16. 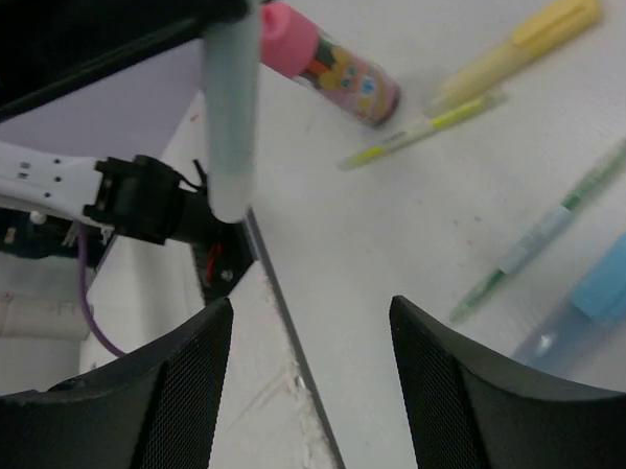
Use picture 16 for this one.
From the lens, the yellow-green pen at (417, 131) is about thirty-two centimetres away.
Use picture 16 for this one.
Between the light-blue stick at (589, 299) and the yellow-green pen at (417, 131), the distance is seventeen centimetres.
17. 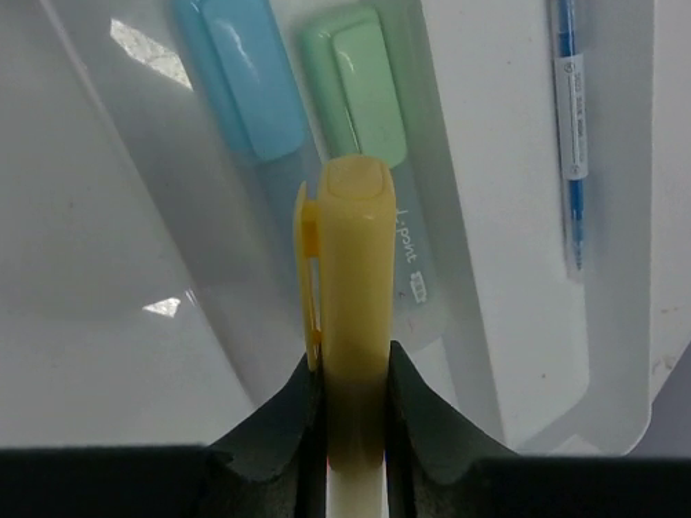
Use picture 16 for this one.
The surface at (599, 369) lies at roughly twenty centimetres from the camera.
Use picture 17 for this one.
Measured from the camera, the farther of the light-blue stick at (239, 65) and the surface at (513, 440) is the surface at (513, 440).
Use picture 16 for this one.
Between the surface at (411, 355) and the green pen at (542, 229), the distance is sixteen centimetres.
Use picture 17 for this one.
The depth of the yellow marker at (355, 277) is nine centimetres.
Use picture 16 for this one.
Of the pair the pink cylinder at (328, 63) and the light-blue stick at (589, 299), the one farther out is the pink cylinder.
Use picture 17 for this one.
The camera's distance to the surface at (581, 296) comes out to twenty-five centimetres.
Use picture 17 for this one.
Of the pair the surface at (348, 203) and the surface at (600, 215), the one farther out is the surface at (600, 215).
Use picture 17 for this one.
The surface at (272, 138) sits fourteen centimetres from the camera.
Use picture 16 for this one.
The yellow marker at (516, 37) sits twenty-six centimetres from the camera.
